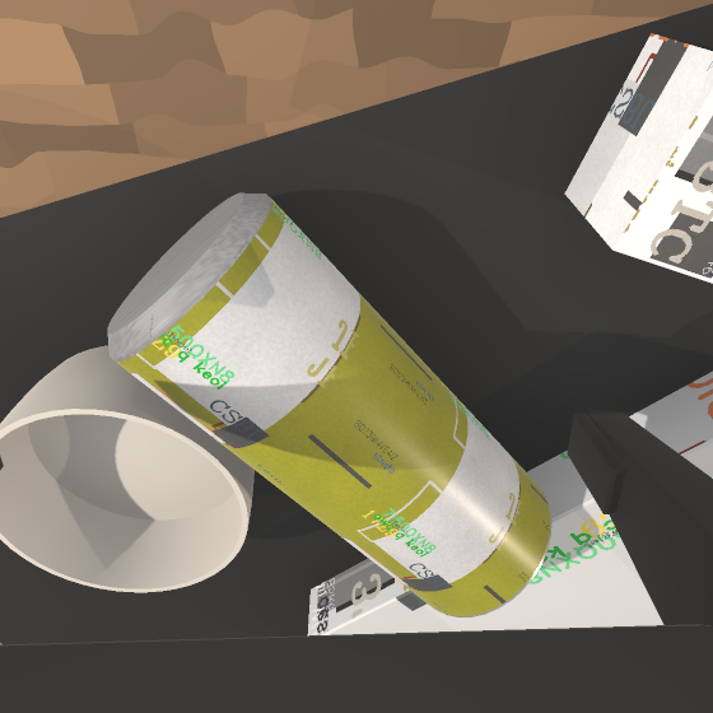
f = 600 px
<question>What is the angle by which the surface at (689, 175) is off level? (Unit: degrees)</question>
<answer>0 degrees</answer>
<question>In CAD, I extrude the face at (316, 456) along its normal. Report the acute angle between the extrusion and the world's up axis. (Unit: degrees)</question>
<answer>3 degrees</answer>
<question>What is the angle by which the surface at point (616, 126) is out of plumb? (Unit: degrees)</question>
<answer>0 degrees</answer>
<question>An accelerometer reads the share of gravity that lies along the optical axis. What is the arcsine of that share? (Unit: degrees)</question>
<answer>56 degrees</answer>
